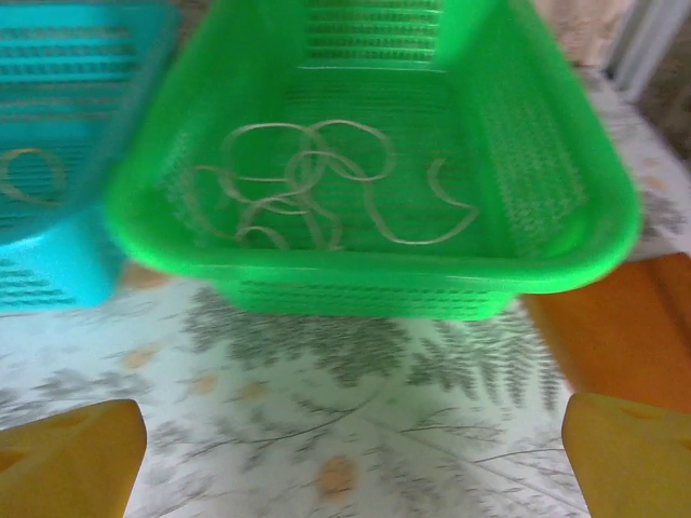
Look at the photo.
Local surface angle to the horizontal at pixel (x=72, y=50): 80°
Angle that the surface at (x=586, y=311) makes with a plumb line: 85°
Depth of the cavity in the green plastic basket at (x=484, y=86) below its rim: 9.4 centimeters
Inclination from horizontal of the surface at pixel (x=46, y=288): 77°
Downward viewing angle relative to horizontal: 52°
